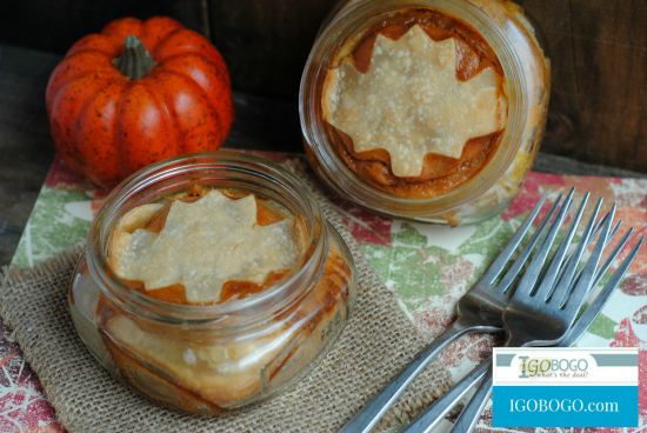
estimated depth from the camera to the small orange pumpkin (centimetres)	42.3
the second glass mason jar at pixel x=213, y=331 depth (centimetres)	33.5
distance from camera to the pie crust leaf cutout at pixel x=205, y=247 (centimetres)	35.7
